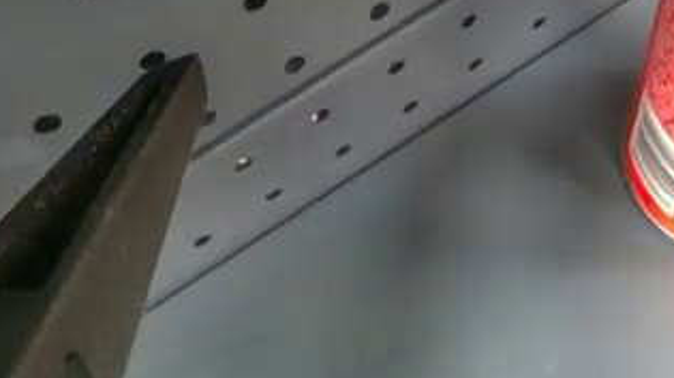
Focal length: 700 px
**Question:** Identify the one closer to the camera: the spot at (277,86) or the spot at (394,233).
**Answer:** spot at (277,86)

**Question:** What's the depth of the spot at (18,250) in this frame in centimeters? Leave out the unit.
**Answer:** 8.9

**Question:** What's the depth to the spot at (266,169) in centimeters? Leave out the unit.
**Answer:** 19.8

**Question:** Work out how far the spot at (630,374) is from the camera's viewpoint. (in centimeters) Leave out the unit.
**Answer:** 18.1

**Question:** Distance of the spot at (476,208) from the lens in centimeters? Leave out the unit.
**Answer:** 21.0

**Question:** Distance of the spot at (578,167) from the lens in centimeters? Leave out the unit.
**Answer:** 20.6

